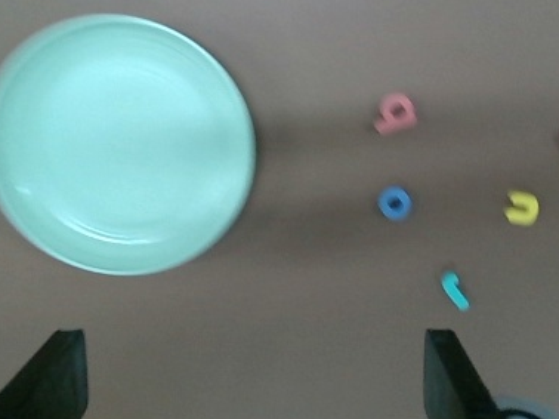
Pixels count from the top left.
Prompt: For the pale mint-green plate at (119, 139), what's the left/right correction for the gripper, in centimeters? Just the number. Count right as positive.
Response: -12.6

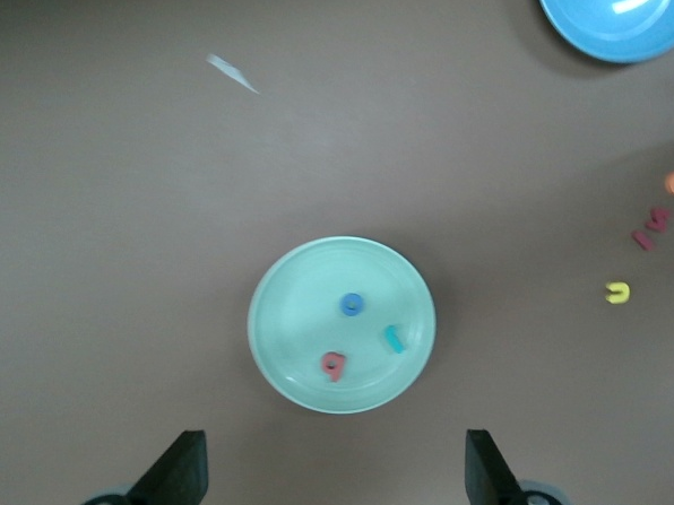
Prompt: For the pale mint-green plate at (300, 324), what's the left/right correction for the gripper, in centimeters? Just the number. Count right as positive.
Response: -6.2

